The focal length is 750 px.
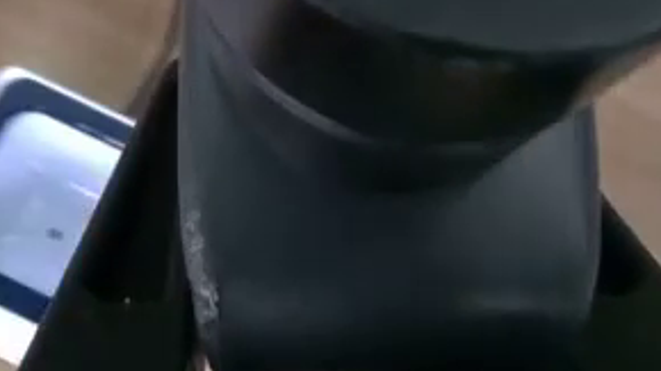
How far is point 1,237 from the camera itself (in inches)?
12.76

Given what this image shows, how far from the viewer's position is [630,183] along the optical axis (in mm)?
430

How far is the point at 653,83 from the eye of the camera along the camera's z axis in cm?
45.4

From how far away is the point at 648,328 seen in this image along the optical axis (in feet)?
0.28

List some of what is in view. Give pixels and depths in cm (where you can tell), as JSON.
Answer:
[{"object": "black can", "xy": [493, 1]}, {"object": "scanner", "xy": [28, 217], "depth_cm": 32.9}]

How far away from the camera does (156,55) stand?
1.216ft

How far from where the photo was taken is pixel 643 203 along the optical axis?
16.82 inches

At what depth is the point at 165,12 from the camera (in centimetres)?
37.9
